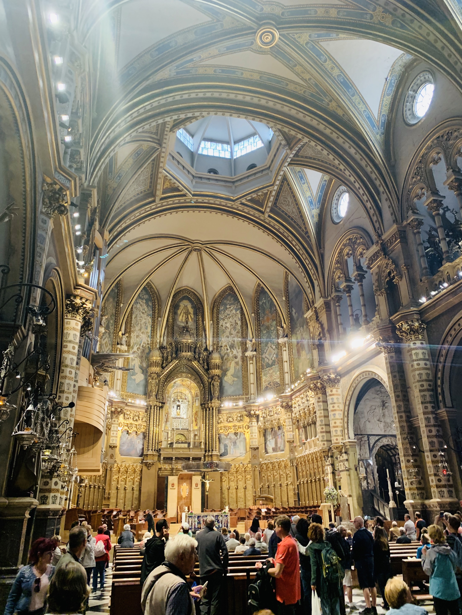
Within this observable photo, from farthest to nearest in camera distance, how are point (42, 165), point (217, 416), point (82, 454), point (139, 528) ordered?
point (217, 416), point (139, 528), point (82, 454), point (42, 165)

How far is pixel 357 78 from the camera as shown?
1712 centimetres

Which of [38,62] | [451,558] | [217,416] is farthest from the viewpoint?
[217,416]

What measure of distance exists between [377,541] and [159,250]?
75.3ft

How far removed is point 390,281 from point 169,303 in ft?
56.3

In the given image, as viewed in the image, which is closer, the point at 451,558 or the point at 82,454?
the point at 451,558

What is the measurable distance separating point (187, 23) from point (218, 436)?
22239 millimetres

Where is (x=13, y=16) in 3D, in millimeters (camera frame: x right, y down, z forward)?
(-2873, -3840, 6133)

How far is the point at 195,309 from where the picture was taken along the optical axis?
32.3 meters

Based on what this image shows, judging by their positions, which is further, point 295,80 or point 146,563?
point 295,80

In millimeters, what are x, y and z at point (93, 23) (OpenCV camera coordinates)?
(-3403, -7043, 11523)

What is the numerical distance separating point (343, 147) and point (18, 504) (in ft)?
53.4

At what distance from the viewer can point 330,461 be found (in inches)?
811

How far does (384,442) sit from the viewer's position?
67.8 feet

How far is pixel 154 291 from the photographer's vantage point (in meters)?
31.1

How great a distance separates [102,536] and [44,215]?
696cm

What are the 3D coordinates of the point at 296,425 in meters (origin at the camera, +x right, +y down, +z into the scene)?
(3.58, 6.42, 25.22)

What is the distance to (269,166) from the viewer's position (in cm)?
2386

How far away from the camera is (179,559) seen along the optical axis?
3062 mm

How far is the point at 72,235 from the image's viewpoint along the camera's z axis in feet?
36.4

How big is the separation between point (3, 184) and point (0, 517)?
545 cm

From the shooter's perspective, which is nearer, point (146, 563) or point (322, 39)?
point (146, 563)

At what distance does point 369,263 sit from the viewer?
1830cm
